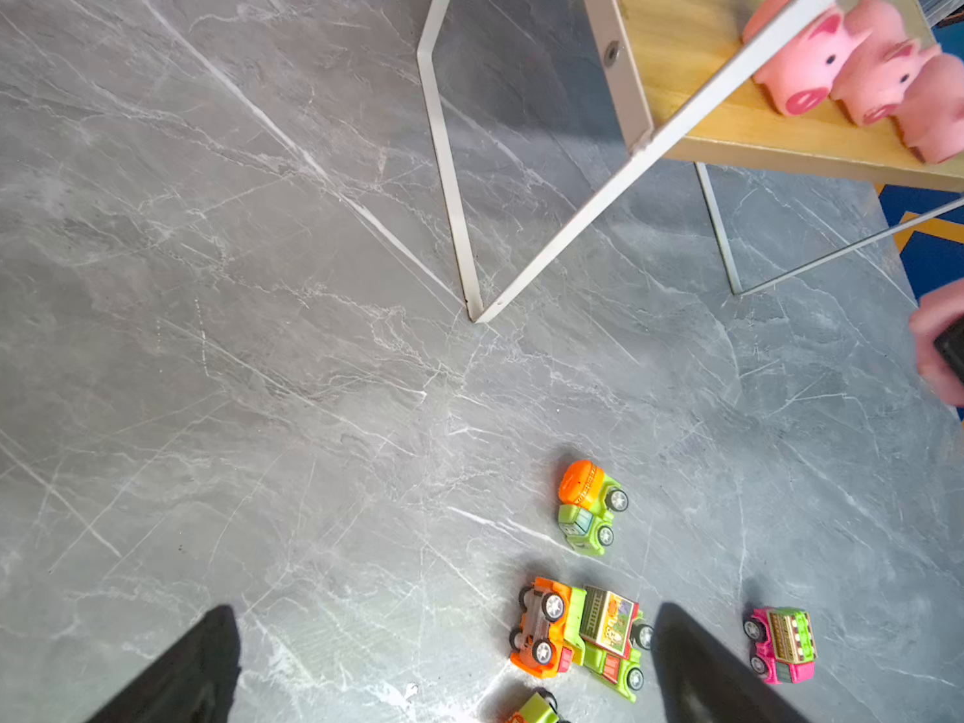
How far must the end effector move forward until its tips are level with the small pink pig at <940, 114>, in millimeters? Number only.
184

If you want to line up with the small pink pig at <940, 114>, is it a left or a right move?
right

